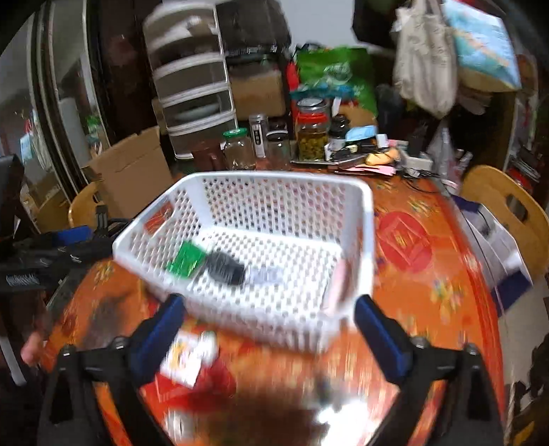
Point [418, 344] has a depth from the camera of 2.5 in.
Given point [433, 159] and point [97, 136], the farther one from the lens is point [97, 136].
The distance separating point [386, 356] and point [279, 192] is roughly 11.2 in.
